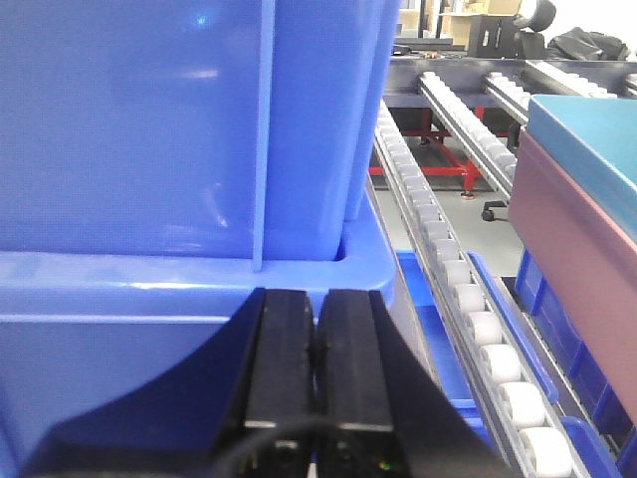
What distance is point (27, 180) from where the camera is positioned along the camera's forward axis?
18.2 cm

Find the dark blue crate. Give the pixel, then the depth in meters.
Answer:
[149,129], 0.171 meters

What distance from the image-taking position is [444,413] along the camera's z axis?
0.236 feet

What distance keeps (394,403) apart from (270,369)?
0.075 feet

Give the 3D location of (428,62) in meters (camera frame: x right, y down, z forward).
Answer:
(0.263, -0.336, 1.071)

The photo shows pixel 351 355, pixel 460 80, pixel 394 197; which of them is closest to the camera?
pixel 351 355

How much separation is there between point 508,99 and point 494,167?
1.080ft

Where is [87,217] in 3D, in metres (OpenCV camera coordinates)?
(-0.085, 0.000, 0.190)

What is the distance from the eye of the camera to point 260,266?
0.611 ft

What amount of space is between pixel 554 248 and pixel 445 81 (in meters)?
0.71

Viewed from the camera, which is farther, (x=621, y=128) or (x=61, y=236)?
(x=621, y=128)

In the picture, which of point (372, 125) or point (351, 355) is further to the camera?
point (372, 125)

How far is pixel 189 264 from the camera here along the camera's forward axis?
190 millimetres

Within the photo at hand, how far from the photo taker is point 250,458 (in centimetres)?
6.6

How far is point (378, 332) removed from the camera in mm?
98

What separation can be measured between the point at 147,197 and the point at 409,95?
0.98 m

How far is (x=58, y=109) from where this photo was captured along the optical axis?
0.17 metres

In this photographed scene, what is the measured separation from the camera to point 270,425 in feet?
0.24
